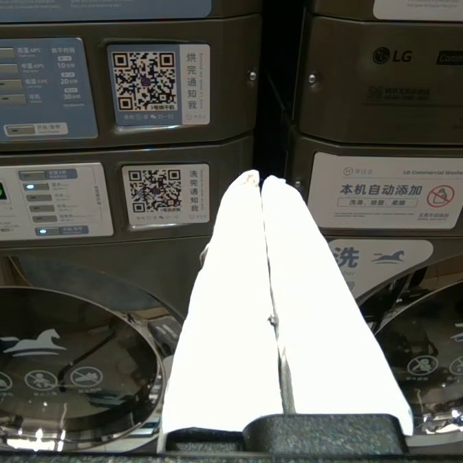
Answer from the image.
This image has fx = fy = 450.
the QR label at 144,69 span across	6.3 cm
